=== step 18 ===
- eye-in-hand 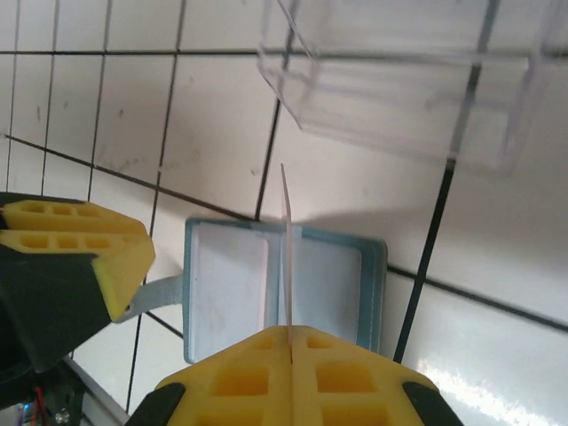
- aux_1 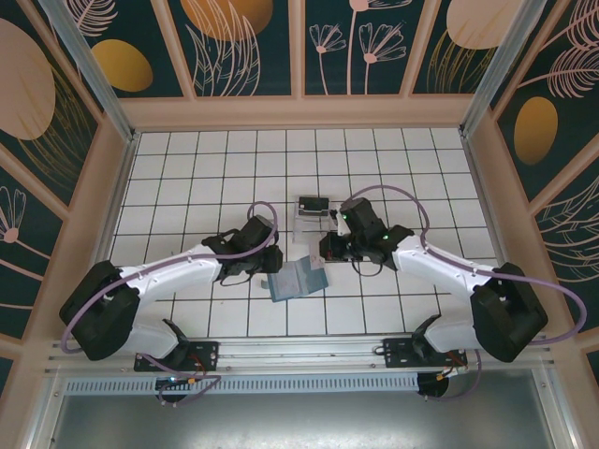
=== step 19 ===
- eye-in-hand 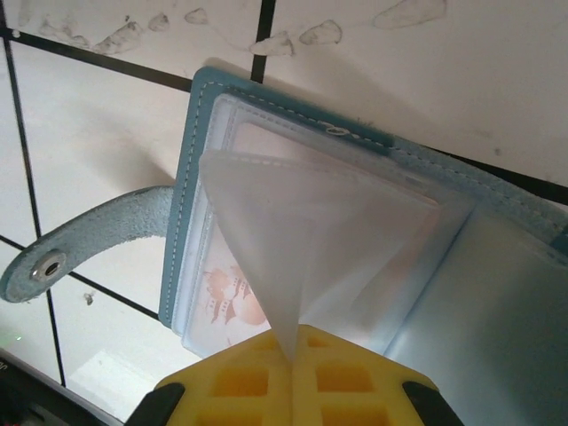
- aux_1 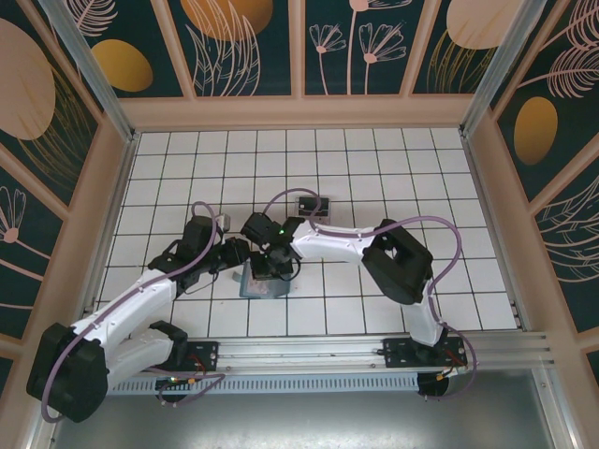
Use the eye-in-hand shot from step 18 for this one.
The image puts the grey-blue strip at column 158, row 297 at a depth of 24 cm.
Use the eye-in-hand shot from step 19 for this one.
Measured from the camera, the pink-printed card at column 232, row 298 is 12 cm away.
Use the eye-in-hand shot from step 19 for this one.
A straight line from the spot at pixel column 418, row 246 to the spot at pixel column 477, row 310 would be 2 cm long.
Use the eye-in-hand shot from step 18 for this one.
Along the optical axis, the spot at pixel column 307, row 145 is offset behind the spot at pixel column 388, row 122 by 3 cm.
